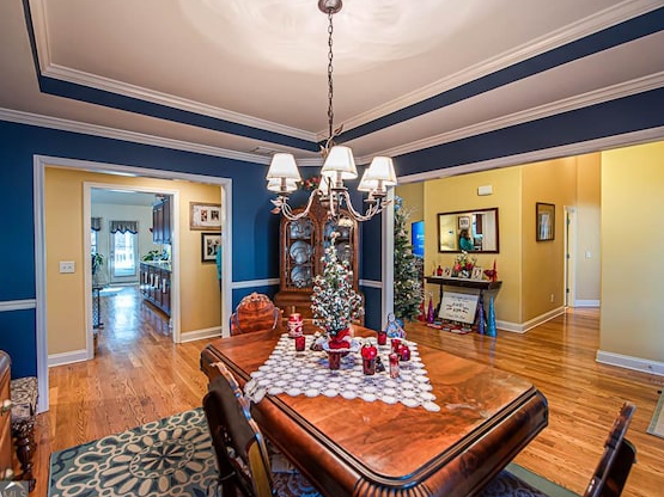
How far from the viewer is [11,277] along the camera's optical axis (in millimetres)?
2747

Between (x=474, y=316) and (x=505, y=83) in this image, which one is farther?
(x=474, y=316)

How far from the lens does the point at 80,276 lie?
4.17 metres

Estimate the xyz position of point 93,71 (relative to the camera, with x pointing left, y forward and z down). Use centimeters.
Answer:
(162, 237, -121)

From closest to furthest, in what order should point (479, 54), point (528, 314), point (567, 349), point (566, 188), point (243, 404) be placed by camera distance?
point (243, 404)
point (479, 54)
point (567, 349)
point (528, 314)
point (566, 188)

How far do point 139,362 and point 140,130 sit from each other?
2665mm

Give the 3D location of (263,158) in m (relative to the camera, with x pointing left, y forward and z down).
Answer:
(0.79, 4.02, -1.05)

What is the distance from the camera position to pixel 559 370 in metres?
3.72

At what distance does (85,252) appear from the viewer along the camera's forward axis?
418 cm

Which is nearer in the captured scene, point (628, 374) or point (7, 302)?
point (7, 302)

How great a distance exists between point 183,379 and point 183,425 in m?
1.00

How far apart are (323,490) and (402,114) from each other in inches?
108

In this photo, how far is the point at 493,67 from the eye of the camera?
7.41 ft

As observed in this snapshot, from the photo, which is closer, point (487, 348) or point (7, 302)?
point (7, 302)

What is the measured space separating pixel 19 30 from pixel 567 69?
293cm

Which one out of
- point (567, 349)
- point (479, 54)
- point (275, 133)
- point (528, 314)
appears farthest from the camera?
point (528, 314)

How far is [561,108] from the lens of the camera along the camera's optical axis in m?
2.53

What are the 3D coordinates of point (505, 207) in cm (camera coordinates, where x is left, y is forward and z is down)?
(-268, 531, -63)

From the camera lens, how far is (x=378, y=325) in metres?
4.12

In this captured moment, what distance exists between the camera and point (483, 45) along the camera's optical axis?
2.06 metres

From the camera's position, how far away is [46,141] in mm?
2866

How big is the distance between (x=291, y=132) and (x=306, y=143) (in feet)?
0.84

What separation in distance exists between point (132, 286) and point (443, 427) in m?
11.9
